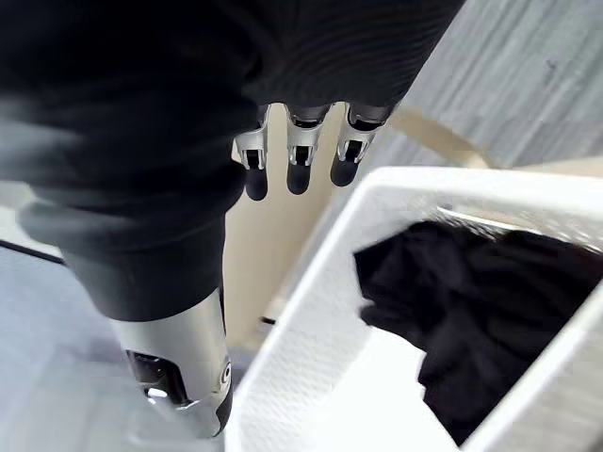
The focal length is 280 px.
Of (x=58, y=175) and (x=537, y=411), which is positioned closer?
(x=58, y=175)

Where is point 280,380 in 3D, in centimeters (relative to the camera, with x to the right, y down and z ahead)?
(-1.6, 18.3, 36.2)

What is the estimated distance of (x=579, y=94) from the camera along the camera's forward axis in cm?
62.8

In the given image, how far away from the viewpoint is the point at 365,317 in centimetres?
34.3

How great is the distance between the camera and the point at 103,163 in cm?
3.9

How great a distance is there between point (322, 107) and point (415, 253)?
8.06 inches

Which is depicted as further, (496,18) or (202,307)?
(496,18)

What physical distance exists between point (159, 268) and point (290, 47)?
0.153 feet

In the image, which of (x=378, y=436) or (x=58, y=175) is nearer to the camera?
(x=58, y=175)

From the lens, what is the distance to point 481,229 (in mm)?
233

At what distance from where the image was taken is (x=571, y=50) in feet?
2.216

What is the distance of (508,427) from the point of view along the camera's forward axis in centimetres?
15.3

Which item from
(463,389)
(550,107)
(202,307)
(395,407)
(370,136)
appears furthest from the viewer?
(550,107)

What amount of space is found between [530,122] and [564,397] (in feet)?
2.687

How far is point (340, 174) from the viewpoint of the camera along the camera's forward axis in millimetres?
172

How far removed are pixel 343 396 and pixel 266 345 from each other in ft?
0.413

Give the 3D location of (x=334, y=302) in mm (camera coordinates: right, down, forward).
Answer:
(50, 79, 344)

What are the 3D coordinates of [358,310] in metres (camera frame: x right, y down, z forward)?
(0.081, 0.089, 0.349)

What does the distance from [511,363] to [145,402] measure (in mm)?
419

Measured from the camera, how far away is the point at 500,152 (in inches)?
29.99

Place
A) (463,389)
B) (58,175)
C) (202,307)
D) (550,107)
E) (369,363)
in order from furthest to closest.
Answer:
(550,107) > (369,363) > (463,389) > (202,307) > (58,175)

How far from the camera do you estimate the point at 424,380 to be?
0.257 m

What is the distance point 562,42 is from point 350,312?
0.932 meters
